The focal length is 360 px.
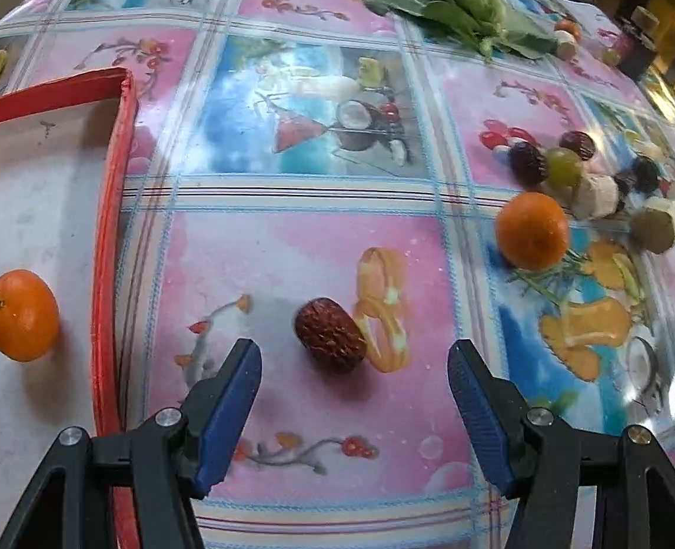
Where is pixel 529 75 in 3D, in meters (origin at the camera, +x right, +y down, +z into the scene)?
(0.151, -0.155, 0.225)

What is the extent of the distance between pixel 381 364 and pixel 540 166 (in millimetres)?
131

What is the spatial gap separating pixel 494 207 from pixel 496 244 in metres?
0.021

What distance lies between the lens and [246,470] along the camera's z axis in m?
0.113

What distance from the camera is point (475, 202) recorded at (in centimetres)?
16.5

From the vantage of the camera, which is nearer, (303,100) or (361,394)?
(361,394)

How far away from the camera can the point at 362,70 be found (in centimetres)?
19.8

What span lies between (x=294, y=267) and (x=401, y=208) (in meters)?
0.055

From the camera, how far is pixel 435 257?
0.497 feet

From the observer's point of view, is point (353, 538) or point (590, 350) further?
point (590, 350)

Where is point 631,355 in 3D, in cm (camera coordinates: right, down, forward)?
(15.2, 4.6, 14.0)

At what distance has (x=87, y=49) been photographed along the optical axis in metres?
0.163

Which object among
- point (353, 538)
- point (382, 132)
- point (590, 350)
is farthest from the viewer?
point (382, 132)

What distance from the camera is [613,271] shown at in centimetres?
15.9

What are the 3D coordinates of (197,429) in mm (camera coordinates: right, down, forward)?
(-33, 36, 75)

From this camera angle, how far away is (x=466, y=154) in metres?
0.178

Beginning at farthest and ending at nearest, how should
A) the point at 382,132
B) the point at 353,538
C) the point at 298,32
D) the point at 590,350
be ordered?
the point at 298,32, the point at 382,132, the point at 590,350, the point at 353,538

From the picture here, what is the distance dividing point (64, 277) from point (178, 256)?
0.054 m

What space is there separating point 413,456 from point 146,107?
215mm

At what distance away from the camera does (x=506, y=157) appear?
0.181 m

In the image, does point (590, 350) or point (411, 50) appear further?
point (411, 50)

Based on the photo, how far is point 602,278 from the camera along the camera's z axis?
0.157 meters

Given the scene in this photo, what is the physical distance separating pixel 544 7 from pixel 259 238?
0.452 metres
